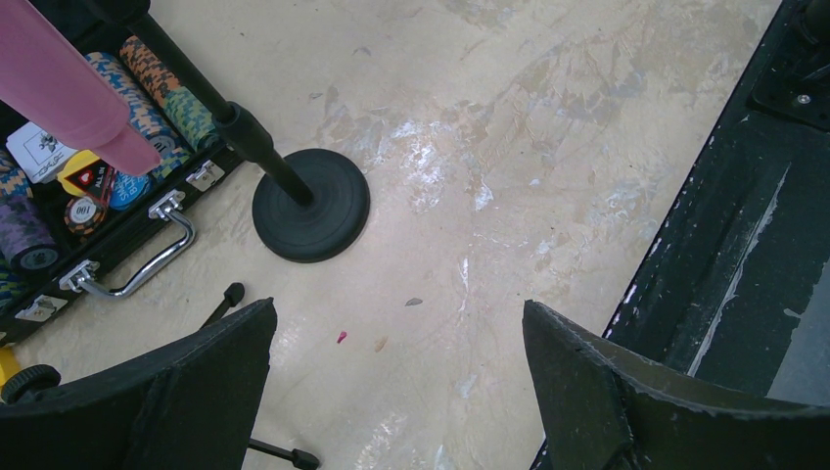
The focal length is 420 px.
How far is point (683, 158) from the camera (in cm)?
36.4
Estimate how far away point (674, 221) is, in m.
0.346
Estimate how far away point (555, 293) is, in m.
0.343
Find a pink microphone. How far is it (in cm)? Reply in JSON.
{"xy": [56, 90], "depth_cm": 15.9}
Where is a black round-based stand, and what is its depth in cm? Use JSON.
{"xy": [306, 232], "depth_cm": 36.9}
